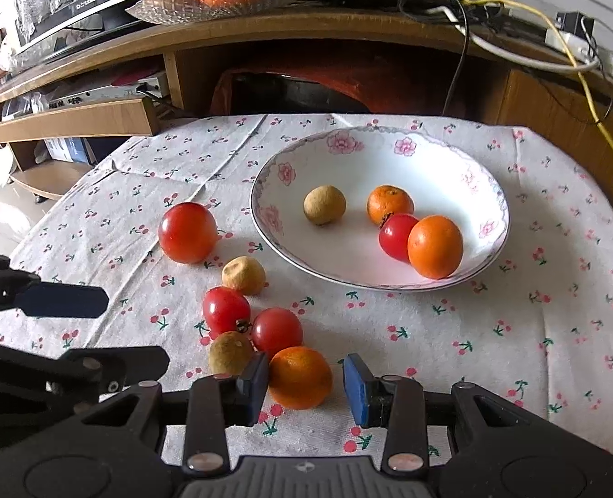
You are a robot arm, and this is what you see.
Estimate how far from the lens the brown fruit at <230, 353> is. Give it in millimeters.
~164 millimeters.
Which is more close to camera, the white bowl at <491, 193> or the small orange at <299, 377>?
The small orange.
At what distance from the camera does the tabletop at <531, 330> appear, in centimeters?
~17.8 centimeters.
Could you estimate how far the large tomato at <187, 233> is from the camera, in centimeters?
~21.8 centimeters.
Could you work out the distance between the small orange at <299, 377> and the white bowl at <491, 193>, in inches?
~7.6 inches.
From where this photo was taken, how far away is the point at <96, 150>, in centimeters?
~63.4 centimeters.
